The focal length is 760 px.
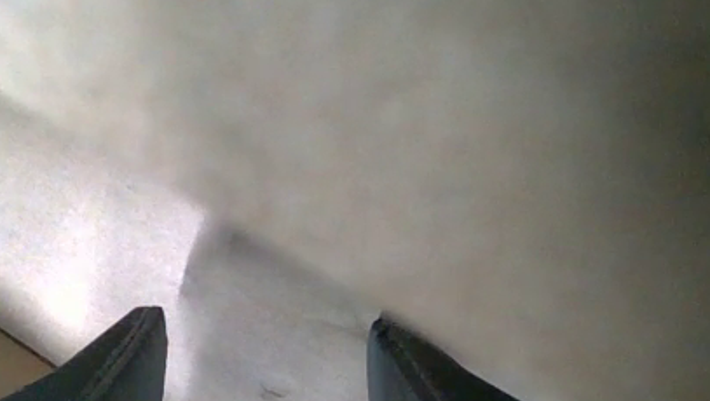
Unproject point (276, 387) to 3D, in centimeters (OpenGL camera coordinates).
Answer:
(-1.7, -4.0, -15.7)

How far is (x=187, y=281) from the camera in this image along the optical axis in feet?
0.52

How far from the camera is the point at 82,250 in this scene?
164 mm

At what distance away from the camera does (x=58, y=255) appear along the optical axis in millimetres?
166

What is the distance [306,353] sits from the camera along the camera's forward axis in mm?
154

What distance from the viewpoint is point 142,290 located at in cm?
16.2

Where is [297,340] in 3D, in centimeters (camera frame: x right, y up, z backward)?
(-1.2, -2.9, -15.4)

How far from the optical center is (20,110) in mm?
162

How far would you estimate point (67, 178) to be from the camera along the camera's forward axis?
16.2cm

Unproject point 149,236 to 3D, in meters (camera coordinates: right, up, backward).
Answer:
(-0.045, -0.008, -0.159)

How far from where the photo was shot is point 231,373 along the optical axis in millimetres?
160

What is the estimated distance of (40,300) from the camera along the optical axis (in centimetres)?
17.0
